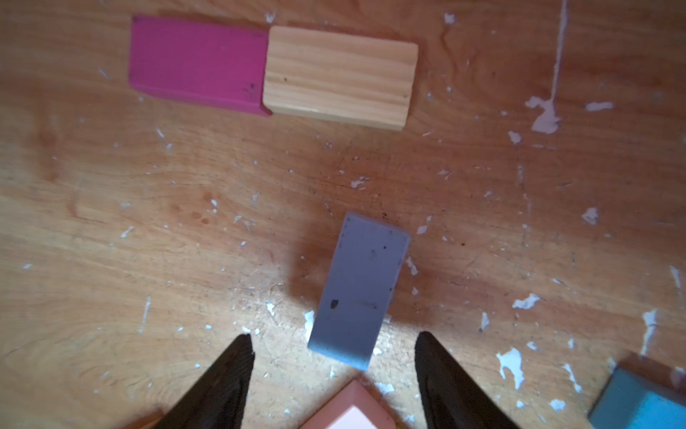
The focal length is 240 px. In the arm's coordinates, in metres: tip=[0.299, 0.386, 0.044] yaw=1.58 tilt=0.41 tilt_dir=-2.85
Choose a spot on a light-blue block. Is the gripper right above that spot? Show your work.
Light-blue block: at (372, 245)
Spot straight below the gripper: (340, 331)
Gap right in the image ≈ 0.013 m
Gap up in the image ≈ 0.036 m
Image right, in the arm's axes = (cos(yaw), sin(yaw)) = (cos(1.58), sin(1.58)) = (-0.009, 1.000)
Image up, in the arm's axes = (-sin(yaw), cos(yaw)) = (-1.000, -0.009)
Move = gap right × image right + gap up × image up = 0.013 × (-0.009, 1.000) + 0.036 × (-1.000, -0.009) = (-0.036, 0.013) m
New position = tip + move = (0.299, 0.386) + (-0.036, 0.013) = (0.263, 0.399) m
Length of the move = √((-0.036)² + 0.013²) = 0.038 m
Lined up (within 0.02 m)? 0.038 ≥ 0.02, so no
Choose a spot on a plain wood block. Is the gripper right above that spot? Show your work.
Plain wood block: at (334, 76)
Spot straight below the gripper: (340, 331)
Gap right in the image ≈ -0.003 m
Gap up in the image ≈ 0.100 m
Image right, in the arm's axes = (cos(yaw), sin(yaw)) = (cos(1.58), sin(1.58)) = (-0.009, 1.000)
Image up, in the arm's axes = (-sin(yaw), cos(yaw)) = (-1.000, -0.009)
Move = gap right × image right + gap up × image up = -0.003 × (-0.009, 1.000) + 0.100 × (-1.000, -0.009) = (-0.100, -0.004) m
New position = tip + move = (0.299, 0.386) + (-0.100, -0.004) = (0.199, 0.382) m
Length of the move = √((-0.100)² + (-0.004)²) = 0.100 m
Lined up (within 0.02 m)? 0.100 ≥ 0.02, so no
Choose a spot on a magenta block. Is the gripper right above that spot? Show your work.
Magenta block: at (201, 63)
Spot straight below the gripper: (340, 331)
Gap right in the image ≈ -0.060 m
Gap up in the image ≈ 0.107 m
Image right, in the arm's axes = (cos(yaw), sin(yaw)) = (cos(1.58), sin(1.58)) = (-0.009, 1.000)
Image up, in the arm's axes = (-sin(yaw), cos(yaw)) = (-1.000, -0.009)
Move = gap right × image right + gap up × image up = -0.060 × (-0.009, 1.000) + 0.107 × (-1.000, -0.009) = (-0.106, -0.061) m
New position = tip + move = (0.299, 0.386) + (-0.106, -0.061) = (0.193, 0.325) m
Length of the move = √((-0.106)² + (-0.061)²) = 0.122 m
Lined up (within 0.02 m)? 0.122 ≥ 0.02, so no
